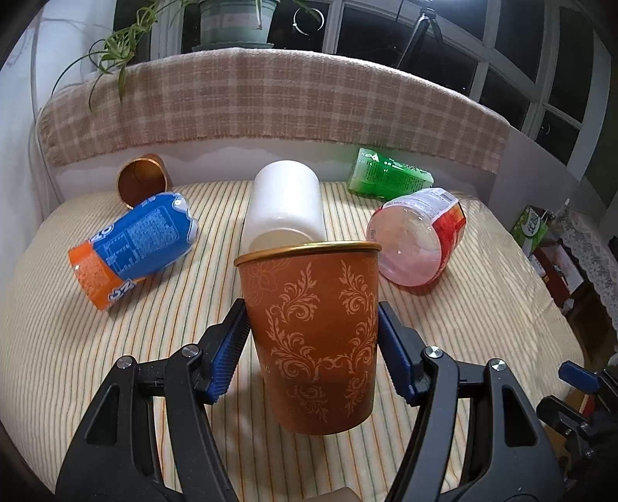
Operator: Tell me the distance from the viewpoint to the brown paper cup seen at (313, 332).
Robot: The brown paper cup seen at (313, 332) sits about 8.0 centimeters away.
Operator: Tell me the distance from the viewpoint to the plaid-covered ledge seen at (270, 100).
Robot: The plaid-covered ledge seen at (270, 100) sits about 27.5 centimeters away.
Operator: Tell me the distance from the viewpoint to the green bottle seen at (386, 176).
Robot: The green bottle seen at (386, 176) sits about 30.1 centimeters away.
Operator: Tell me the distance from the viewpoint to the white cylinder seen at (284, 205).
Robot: The white cylinder seen at (284, 205) sits about 18.3 centimeters away.
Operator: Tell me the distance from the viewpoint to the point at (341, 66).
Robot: The point at (341, 66) sits about 25.1 centimeters away.
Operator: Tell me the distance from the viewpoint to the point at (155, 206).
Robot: The point at (155, 206) sits about 17.0 centimeters away.
